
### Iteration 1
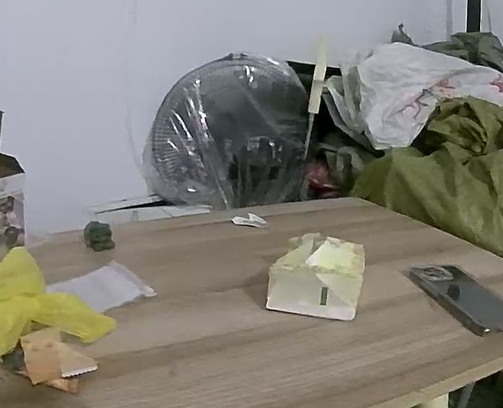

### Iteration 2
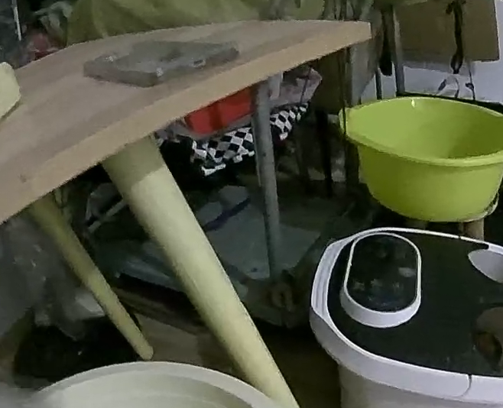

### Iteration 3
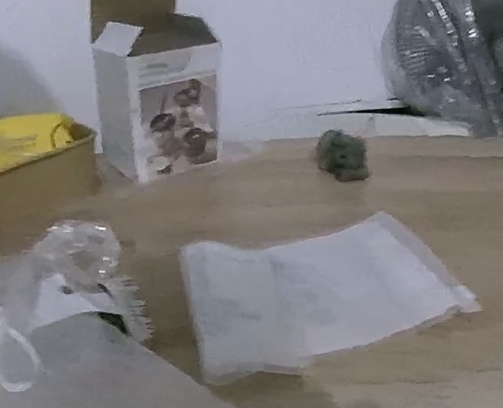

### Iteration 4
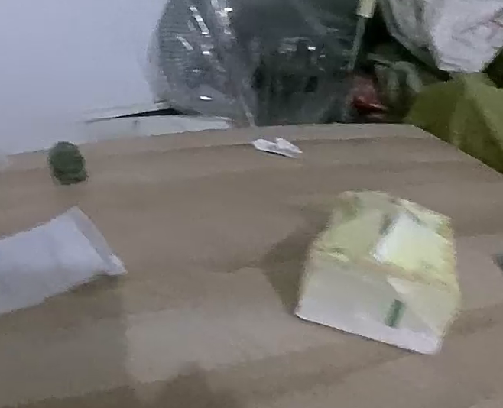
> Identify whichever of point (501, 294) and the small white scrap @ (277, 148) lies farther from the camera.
The small white scrap @ (277, 148)
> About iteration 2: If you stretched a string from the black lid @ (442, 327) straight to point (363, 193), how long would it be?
0.842 m
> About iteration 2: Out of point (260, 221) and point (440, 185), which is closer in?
Point (440, 185)
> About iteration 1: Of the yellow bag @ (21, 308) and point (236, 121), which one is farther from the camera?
Point (236, 121)
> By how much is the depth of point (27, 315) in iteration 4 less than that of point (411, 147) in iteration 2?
0.821 m
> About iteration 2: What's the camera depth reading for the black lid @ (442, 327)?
0.589 m
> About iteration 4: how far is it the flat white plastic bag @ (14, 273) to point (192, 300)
0.142 m
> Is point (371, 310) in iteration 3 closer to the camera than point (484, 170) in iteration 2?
Yes
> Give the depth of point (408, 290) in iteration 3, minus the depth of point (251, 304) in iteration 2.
-0.737 m
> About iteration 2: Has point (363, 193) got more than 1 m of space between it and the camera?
Yes
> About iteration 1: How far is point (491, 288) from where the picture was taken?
0.533 m
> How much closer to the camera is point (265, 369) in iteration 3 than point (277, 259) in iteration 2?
0.712 m
